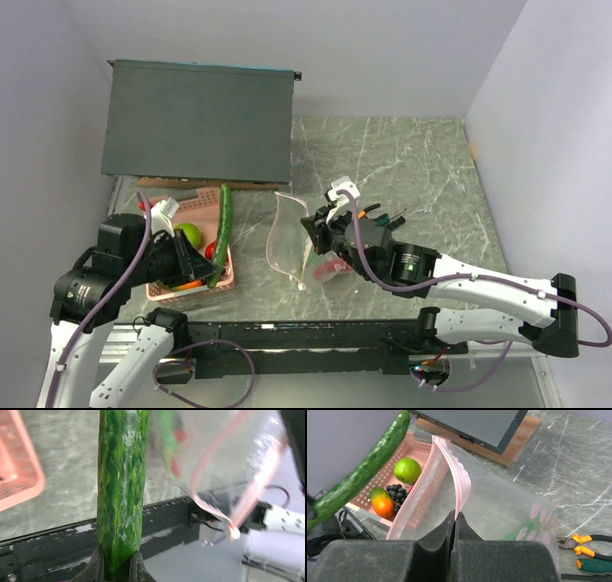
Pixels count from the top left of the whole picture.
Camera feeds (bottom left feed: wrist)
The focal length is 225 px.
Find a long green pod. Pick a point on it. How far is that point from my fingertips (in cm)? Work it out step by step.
Where the fingertips would meet: pixel (122, 555), depth ~ 14.9 cm
Long green pod: pixel (122, 481), depth ~ 12.2 cm
Forward = object depth - fingertip depth = 12.2 - 14.9 = -2.7 cm
Right of the fingertips ~ 0.1 cm
Down from the fingertips ~ -4.3 cm
Distance = sqrt(forward**2 + right**2 + down**2) = sqrt((-2.7)**2 + 0.1**2 + (-4.3)**2) = 5.1 cm
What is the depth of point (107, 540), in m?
0.131
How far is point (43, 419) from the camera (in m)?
0.319
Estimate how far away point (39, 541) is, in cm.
35.3
